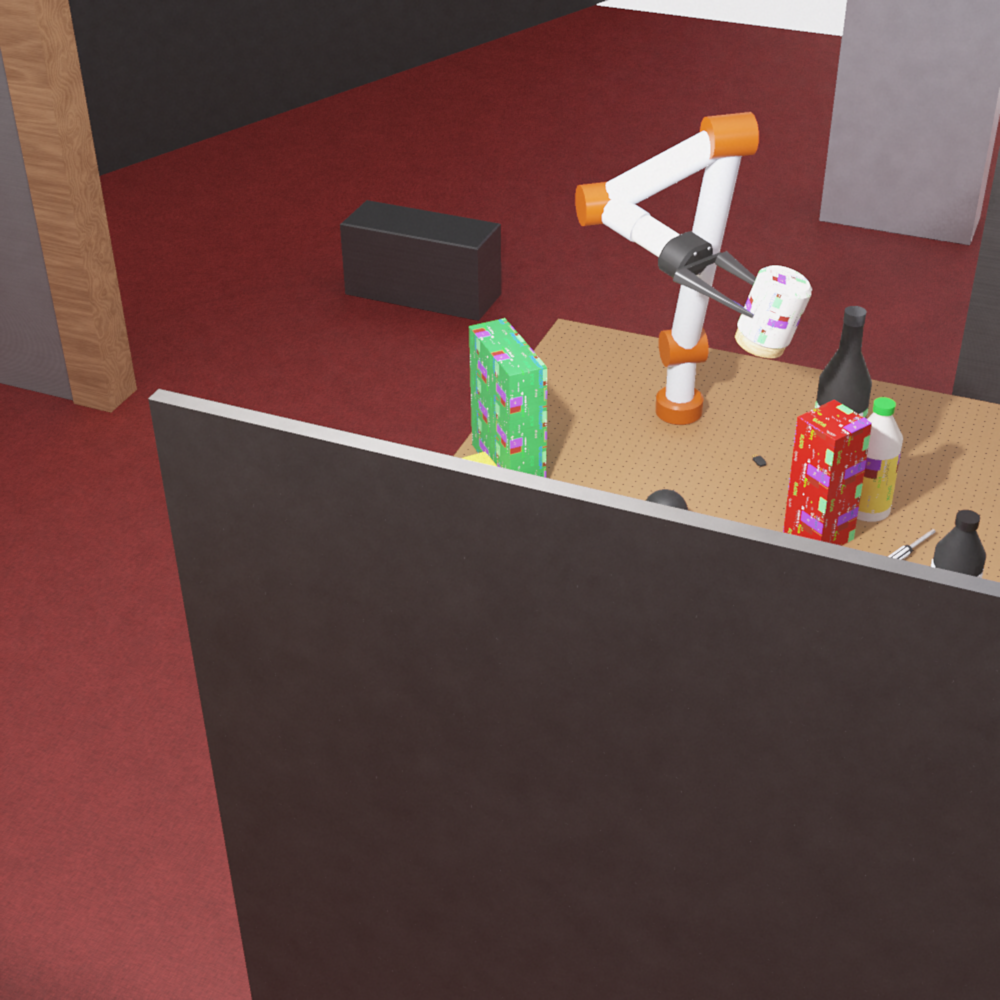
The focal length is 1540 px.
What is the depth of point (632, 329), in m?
4.317
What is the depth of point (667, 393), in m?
2.480
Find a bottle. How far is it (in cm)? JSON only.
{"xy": [880, 463], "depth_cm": 221.0}
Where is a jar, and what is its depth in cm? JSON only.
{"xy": [773, 311], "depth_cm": 201.4}
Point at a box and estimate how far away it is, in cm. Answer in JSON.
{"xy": [508, 398], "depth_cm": 222.7}
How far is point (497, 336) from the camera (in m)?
2.287
